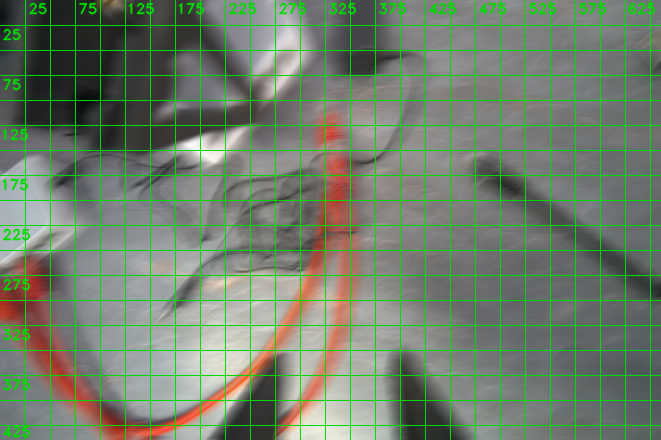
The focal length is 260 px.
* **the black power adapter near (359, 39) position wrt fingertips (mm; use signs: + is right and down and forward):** [19, -115, 177]
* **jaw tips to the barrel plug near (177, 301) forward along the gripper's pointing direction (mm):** 92
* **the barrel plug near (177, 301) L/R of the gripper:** left
